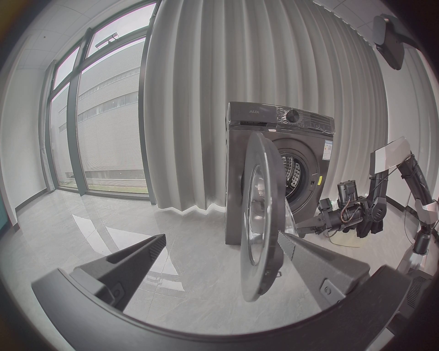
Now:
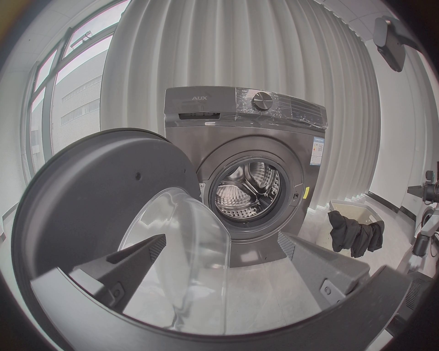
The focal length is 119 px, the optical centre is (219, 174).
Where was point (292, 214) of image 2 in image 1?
[310, 197]
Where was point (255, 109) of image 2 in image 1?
[288, 121]
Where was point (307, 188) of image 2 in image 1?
[320, 177]
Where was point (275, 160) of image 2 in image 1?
[299, 155]
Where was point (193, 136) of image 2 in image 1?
[248, 137]
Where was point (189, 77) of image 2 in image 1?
[226, 87]
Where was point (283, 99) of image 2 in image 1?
[305, 114]
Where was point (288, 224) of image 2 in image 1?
[306, 206]
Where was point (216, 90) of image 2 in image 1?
[264, 107]
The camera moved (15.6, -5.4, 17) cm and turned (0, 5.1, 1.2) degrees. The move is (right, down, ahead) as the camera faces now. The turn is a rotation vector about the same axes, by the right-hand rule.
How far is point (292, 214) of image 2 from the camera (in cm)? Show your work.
Same point in image 1: (310, 197)
Lens distortion: too large to triangulate
Depth by eye ≈ 45.9 cm
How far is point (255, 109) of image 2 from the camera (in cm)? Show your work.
Same point in image 1: (288, 121)
Lens distortion: too large to triangulate
Depth by eye ≈ 31.2 cm
